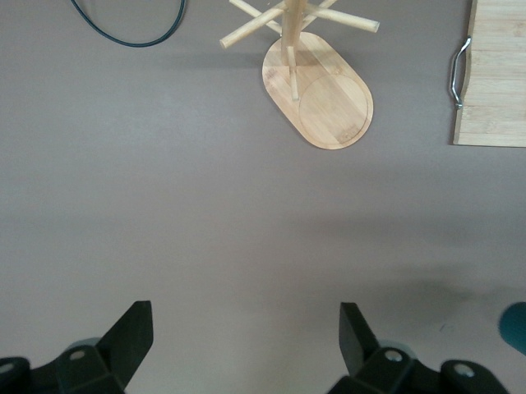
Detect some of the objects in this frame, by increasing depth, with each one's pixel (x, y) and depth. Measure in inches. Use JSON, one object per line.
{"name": "wooden board with handle", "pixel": [492, 112], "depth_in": 21.3}
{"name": "wooden mug rack", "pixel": [325, 100], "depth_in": 21.8}

